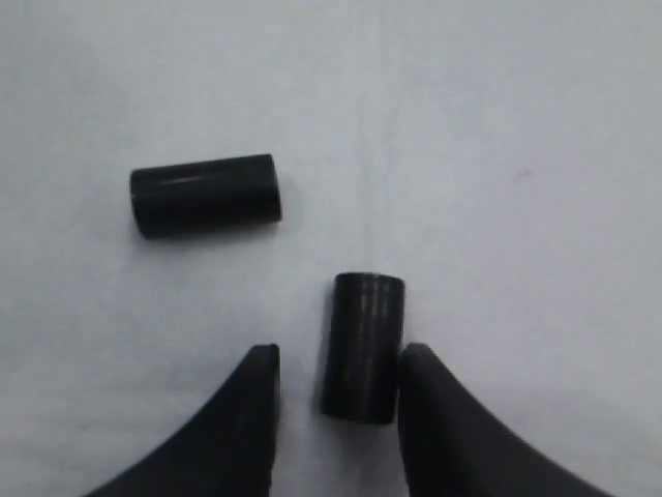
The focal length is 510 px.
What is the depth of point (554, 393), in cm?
14.1
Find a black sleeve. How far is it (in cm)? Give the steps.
Position in the image: (361, 346)
Opposite edges: (354, 422), (367, 272)
Apparent span = √((367 − 354)² + (422 − 272)²) = 151 px
Physical span ≈ 3.5 cm
Depth = focal length × physical span ÷ apparent span = 510 × 3.5 ÷ 151 = 11.8 cm
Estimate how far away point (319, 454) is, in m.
0.13
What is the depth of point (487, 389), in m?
0.14
